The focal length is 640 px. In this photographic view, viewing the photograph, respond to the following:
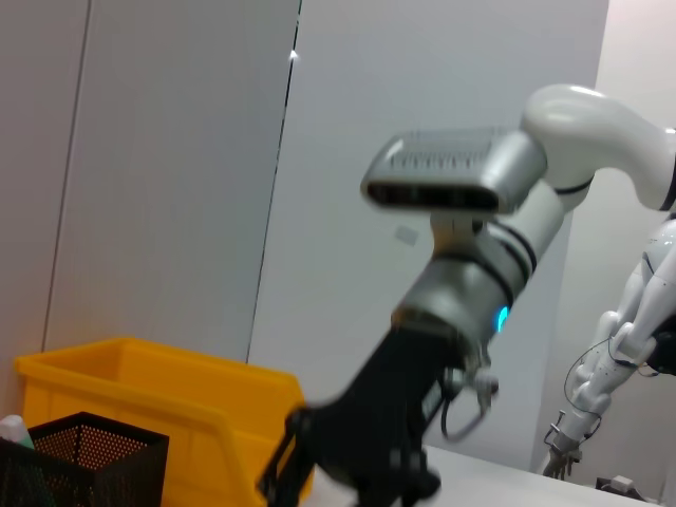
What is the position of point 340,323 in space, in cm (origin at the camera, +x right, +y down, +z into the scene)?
(1.4, 9.5, 89.7)

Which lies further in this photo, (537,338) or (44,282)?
(537,338)

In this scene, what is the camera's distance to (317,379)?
2.969 feet

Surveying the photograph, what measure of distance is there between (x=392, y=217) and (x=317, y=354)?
0.721 feet

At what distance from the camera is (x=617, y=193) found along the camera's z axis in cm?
238.4

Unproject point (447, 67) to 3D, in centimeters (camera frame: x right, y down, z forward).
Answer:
(15.5, -25.1, 85.6)

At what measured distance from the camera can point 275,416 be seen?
58.0 centimetres

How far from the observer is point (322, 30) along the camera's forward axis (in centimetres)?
89.8

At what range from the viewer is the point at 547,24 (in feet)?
2.705

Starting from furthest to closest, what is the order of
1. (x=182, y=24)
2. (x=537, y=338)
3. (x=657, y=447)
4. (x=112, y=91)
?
(x=657, y=447) > (x=537, y=338) > (x=182, y=24) > (x=112, y=91)

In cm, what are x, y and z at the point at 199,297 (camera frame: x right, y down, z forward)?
(-15.7, 4.9, 77.2)

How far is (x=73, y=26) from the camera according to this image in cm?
51.5

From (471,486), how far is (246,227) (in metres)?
0.423

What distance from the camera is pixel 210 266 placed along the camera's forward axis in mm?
785

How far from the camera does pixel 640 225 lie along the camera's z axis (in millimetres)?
2367

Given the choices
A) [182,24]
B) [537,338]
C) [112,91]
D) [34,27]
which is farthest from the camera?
[537,338]

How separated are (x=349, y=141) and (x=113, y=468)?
2.013 feet

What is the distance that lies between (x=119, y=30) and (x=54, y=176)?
14.6 centimetres

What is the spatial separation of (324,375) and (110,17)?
0.541 meters

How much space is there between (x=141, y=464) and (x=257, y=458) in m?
0.202

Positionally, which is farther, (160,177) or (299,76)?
(299,76)

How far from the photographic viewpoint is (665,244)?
1906 millimetres
